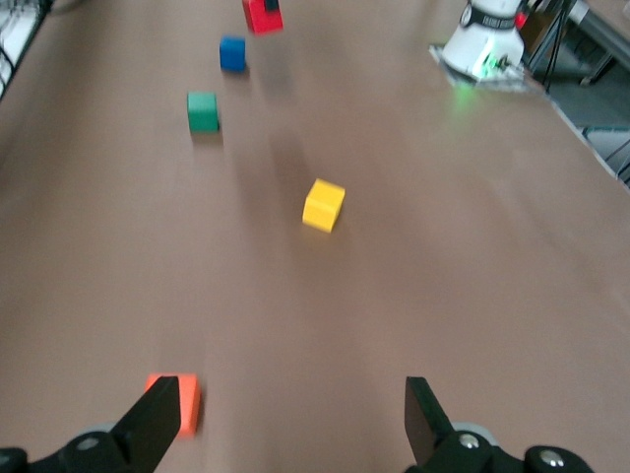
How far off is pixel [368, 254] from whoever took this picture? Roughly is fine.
598 mm
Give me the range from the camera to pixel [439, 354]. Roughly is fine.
514 mm
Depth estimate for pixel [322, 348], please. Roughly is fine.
495 mm
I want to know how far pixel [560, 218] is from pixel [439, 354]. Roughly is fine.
411 mm
